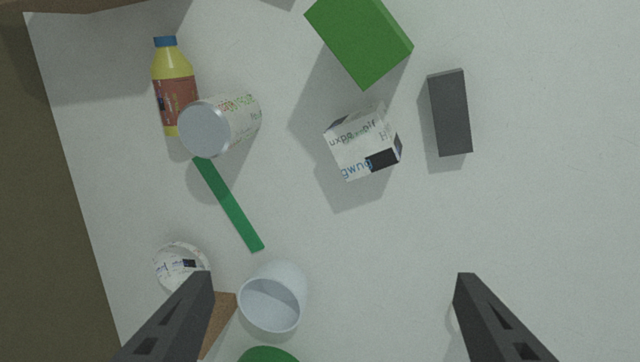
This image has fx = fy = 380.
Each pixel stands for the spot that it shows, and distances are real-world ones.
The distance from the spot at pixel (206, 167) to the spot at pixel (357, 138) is 27.6 centimeters.
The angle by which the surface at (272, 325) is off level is 88°.
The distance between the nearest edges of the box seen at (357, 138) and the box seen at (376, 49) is 3.2 centimeters.
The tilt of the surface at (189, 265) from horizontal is 1°.
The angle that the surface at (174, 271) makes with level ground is 39°.
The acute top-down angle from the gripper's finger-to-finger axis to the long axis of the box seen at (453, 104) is 76°.
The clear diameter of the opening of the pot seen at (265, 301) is 10.2 centimeters.
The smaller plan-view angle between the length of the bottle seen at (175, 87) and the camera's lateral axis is 85°.
